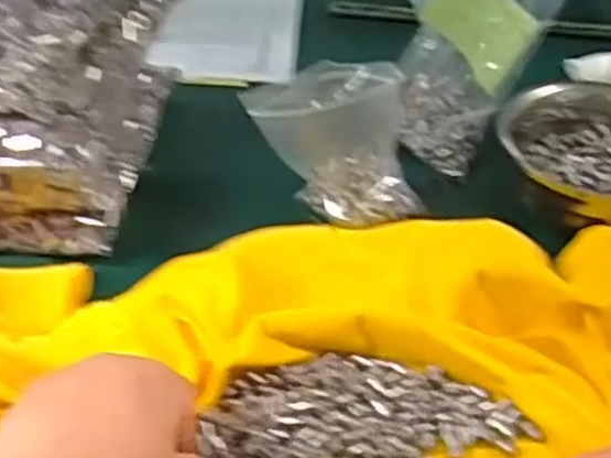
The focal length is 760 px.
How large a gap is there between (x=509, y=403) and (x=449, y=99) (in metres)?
0.283

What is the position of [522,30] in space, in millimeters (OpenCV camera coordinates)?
(146, -133, 503)

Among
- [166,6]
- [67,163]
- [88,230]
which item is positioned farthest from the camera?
[166,6]

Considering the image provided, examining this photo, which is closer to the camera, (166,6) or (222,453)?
(222,453)

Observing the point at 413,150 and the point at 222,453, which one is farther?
the point at 413,150

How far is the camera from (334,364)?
0.421 meters

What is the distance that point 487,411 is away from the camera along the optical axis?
0.400 metres

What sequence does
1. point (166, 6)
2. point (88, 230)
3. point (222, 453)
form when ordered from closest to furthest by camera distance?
point (222, 453), point (88, 230), point (166, 6)

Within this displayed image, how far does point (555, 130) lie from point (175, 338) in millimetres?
303

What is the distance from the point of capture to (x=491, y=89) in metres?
0.535

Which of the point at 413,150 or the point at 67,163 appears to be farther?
the point at 413,150

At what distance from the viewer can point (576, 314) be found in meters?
0.411

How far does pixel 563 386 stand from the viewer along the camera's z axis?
406 mm

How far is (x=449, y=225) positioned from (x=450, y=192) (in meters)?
0.110

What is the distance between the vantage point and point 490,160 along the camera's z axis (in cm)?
54.4

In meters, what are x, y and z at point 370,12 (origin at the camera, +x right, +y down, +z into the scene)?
(0.060, -0.201, 0.702)

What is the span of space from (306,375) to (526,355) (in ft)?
0.396

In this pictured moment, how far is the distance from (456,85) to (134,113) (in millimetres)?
253

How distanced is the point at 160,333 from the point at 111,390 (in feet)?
0.360

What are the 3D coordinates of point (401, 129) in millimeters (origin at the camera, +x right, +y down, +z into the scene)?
(73, -75, 572)

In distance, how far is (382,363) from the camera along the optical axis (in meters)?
0.419

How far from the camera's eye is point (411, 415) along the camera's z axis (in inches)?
15.67

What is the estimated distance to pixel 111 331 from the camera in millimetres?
419
